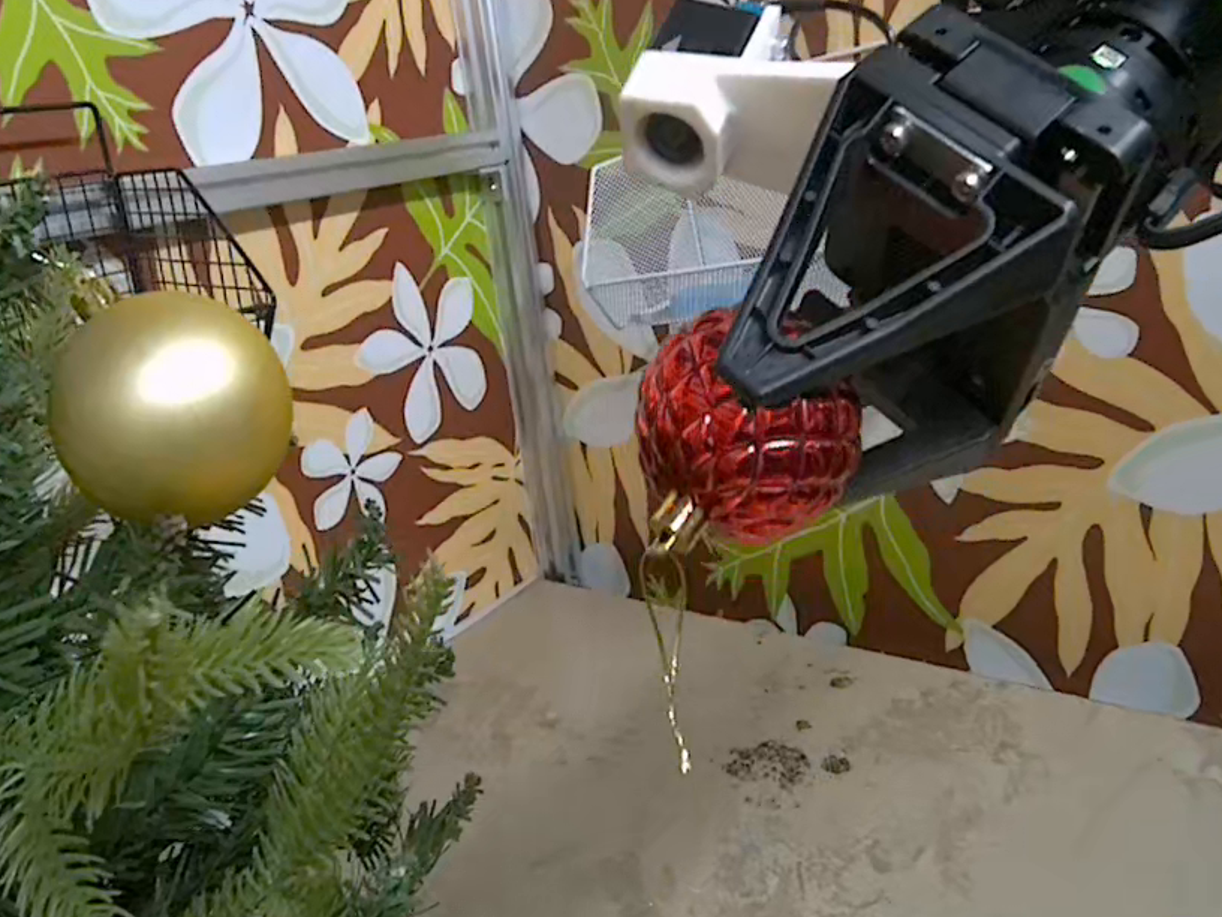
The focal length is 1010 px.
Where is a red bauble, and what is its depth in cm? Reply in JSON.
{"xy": [760, 469], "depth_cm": 23.4}
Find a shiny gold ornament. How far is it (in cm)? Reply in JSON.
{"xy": [171, 412], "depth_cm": 24.1}
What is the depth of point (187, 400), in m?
0.24
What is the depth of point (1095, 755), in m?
0.63
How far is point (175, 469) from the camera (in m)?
0.24
